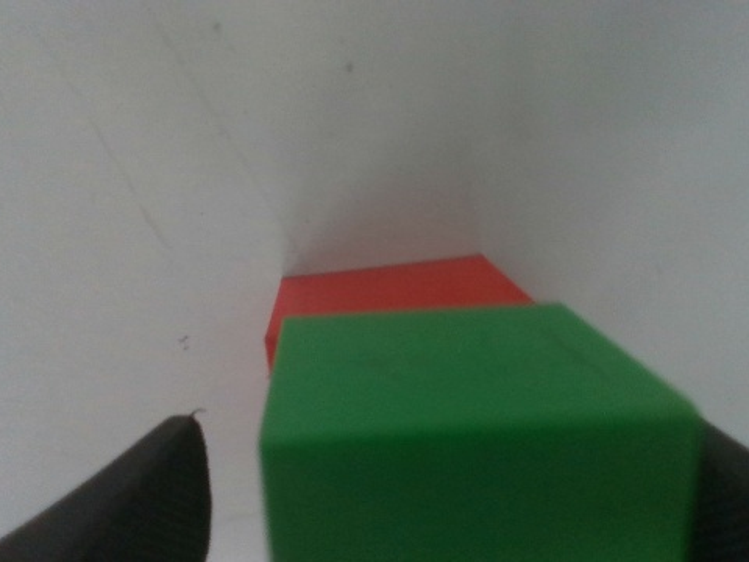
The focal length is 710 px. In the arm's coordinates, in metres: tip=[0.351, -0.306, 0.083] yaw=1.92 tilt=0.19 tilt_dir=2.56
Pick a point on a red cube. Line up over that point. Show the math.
Red cube: at (392, 297)
Going straight down, the gripper lands at: (375, 342)
Offset right in the picture: about 0.003 m
Offset up in the picture: about 0.016 m
Picture right, in the arm's axes = (cos(yaw), sin(yaw)) = (cos(1.92), sin(1.92)) = (-0.342, 0.940)
Picture up, in the arm's axes = (-sin(yaw), cos(yaw)) = (-0.940, -0.342)
Move = offset right * picture right + offset up * picture up = 0.003 * (-0.342, 0.940) + 0.016 * (-0.940, -0.342) = (-0.016, -0.003) m
Target = tip + move = (0.351, -0.306) + (-0.016, -0.003) = (0.335, -0.309) m
Distance to move = sqrt((-0.016)^2 + (-0.003)^2) = 0.016 m
Lined up already (within 0.02 m)? 0.016 < 0.02, so yes
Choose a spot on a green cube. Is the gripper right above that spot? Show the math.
Green cube: at (478, 430)
Going straight down, the gripper lands at: (375, 342)
Offset right in the picture: about 0.001 m
Offset up in the picture: about 0.021 m (as if seen from straight overhead; perspective puts the point's pixel below the landing spot)
Picture right, in the arm's axes = (cos(yaw), sin(yaw)) = (cos(1.92), sin(1.92)) = (-0.342, 0.940)
Picture up, in the arm's axes = (-sin(yaw), cos(yaw)) = (-0.940, -0.342)
Move = offset right * picture right + offset up * picture up = 0.001 * (-0.342, 0.940) + 0.021 * (-0.940, -0.342) = (-0.020, -0.006) m
Target = tip + move = (0.351, -0.306) + (-0.020, -0.006) = (0.331, -0.312) m
Distance to move = sqrt((-0.020)^2 + (-0.006)^2) = 0.021 m
Lined up (within 0.02 m)? 0.021 >= 0.02, so no
